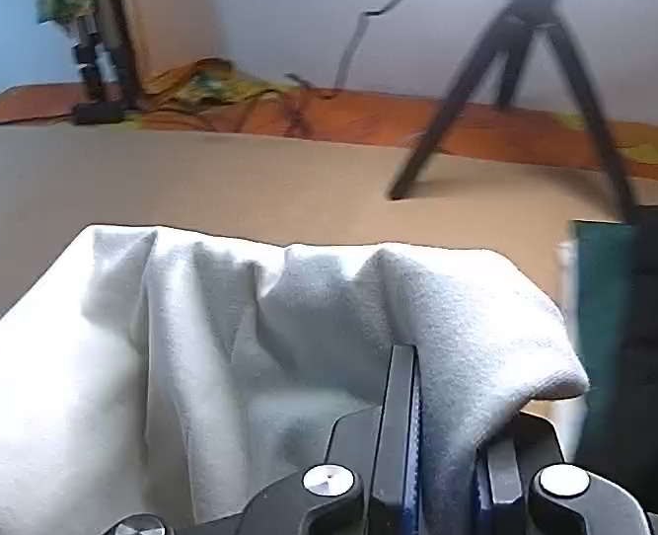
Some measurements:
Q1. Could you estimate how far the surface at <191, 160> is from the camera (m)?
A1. 0.525 m

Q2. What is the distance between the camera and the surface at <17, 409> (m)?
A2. 0.201 m

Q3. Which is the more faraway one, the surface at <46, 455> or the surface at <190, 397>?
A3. The surface at <46, 455>

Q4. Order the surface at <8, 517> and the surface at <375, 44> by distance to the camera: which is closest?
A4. The surface at <8, 517>

